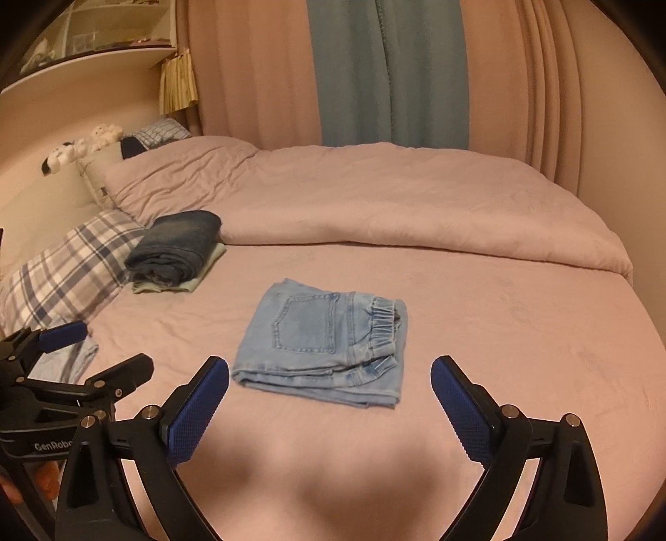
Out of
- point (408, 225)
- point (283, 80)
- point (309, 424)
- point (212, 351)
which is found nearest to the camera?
point (309, 424)

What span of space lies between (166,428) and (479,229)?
0.56m

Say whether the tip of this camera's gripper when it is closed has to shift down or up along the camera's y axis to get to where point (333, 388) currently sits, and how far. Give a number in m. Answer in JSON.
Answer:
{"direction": "down", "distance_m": 0.092}

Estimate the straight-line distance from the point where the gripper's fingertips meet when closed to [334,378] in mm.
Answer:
178

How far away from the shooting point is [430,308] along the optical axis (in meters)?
0.39

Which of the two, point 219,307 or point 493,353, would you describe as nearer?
point 493,353

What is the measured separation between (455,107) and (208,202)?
4.017 feet

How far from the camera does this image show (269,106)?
1102mm

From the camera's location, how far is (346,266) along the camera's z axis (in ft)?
1.66

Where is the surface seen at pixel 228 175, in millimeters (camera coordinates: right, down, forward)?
(-427, -435, 947)

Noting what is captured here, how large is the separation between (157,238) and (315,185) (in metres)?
0.46

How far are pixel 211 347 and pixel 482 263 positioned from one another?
0.53 metres

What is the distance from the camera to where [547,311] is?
0.33 meters

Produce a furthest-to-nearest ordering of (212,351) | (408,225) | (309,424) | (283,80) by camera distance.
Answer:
(283,80) → (408,225) → (212,351) → (309,424)

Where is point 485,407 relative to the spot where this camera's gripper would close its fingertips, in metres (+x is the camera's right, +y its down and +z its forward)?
(0.051, 0.007, -0.062)

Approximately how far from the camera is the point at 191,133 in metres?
1.17

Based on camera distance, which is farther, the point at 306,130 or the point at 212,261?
the point at 306,130

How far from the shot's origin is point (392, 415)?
256 mm

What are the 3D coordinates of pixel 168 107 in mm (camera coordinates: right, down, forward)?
(-919, -970, 978)

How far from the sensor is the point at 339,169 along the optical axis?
835mm

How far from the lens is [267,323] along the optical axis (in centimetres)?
34.9

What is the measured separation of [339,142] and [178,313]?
3.619ft

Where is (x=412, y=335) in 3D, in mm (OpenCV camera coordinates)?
(117, 81, 350)

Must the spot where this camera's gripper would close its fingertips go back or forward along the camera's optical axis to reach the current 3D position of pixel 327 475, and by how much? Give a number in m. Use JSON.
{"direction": "forward", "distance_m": 0.076}

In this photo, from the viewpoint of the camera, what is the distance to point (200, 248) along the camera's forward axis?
51.2 centimetres

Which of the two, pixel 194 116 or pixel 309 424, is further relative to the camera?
pixel 194 116

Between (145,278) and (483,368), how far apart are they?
0.68 meters
